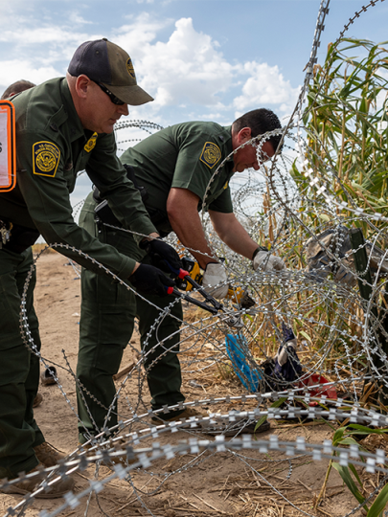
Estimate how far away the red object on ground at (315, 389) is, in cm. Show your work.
Edges: (313, 373), (334, 400)
Real size ≈ 17.9 cm
Size in the image = √((334 − 313)² + (400 − 373)²) = 34 px
Focal length ≈ 490 px
Depth = focal length × real size ÷ size in the image = 490 × 17.9 ÷ 34 = 258.0 cm
